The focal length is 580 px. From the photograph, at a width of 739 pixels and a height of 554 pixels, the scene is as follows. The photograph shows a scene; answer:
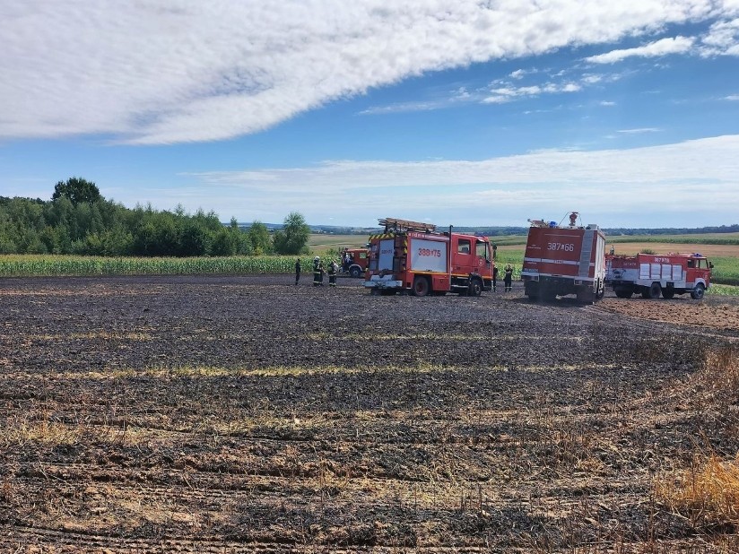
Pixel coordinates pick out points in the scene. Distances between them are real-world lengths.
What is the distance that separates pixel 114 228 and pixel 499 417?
2585 inches

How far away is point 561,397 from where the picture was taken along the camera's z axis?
7938 millimetres

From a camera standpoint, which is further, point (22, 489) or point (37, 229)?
point (37, 229)

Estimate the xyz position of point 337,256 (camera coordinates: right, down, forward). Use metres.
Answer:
(-2.53, -1.60, 45.71)

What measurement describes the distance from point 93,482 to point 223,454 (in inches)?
45.4

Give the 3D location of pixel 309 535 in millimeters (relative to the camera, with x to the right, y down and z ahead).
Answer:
(-423, 1836, 4077)

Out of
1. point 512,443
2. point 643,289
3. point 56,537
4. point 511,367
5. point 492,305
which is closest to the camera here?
point 56,537

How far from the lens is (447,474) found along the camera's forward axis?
5229mm

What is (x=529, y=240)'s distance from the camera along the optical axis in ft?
77.0

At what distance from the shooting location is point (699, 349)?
480 inches

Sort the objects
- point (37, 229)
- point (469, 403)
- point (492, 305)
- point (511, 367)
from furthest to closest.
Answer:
point (37, 229) → point (492, 305) → point (511, 367) → point (469, 403)

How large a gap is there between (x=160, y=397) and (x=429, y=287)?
683 inches

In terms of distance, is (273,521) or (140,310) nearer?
(273,521)

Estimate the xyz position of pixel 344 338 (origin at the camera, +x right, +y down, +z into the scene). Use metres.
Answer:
(-0.55, 1.36, 12.73)

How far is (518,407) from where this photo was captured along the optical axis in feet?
24.2

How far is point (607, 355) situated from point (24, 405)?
393 inches

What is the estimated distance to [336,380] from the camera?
8.72m

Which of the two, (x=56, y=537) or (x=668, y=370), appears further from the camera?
(x=668, y=370)

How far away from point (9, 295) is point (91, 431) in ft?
67.7

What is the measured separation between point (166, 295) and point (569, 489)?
21.4 m

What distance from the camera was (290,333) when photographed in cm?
1326

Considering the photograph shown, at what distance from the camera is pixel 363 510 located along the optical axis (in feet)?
14.7

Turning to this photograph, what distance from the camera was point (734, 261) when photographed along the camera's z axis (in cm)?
6059
